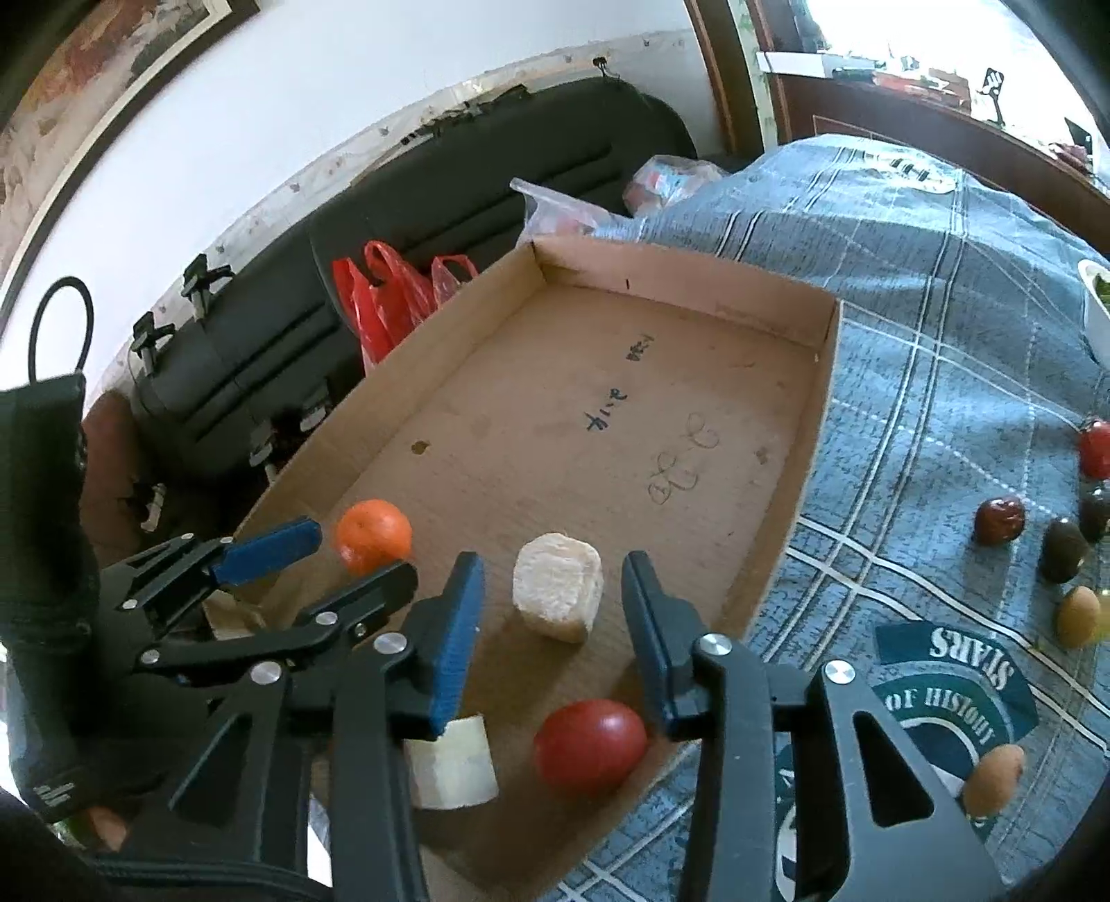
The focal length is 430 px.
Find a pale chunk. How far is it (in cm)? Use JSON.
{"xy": [557, 585], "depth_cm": 13.3}
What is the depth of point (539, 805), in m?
0.112
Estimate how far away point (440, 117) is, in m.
0.879
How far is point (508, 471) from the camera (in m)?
0.199
